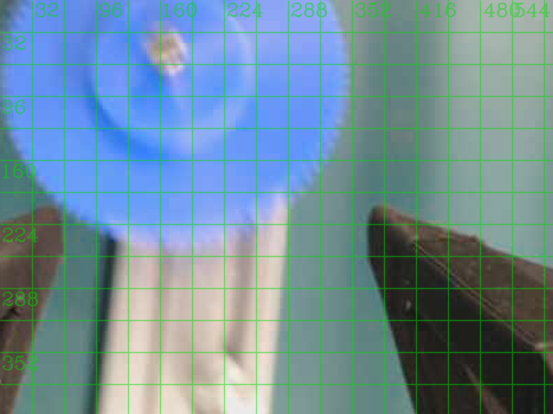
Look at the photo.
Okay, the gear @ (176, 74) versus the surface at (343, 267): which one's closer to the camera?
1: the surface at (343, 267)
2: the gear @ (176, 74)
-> 2
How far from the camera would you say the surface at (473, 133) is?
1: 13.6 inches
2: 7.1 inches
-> 1
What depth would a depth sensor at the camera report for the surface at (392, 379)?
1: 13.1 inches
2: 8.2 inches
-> 1
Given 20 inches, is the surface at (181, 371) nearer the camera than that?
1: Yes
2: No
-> 1
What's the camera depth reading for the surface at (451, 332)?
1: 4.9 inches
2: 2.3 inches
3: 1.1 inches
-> 1
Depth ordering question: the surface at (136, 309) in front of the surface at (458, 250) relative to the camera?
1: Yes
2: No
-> 2
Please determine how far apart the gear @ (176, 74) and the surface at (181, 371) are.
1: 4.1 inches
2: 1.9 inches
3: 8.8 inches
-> 1
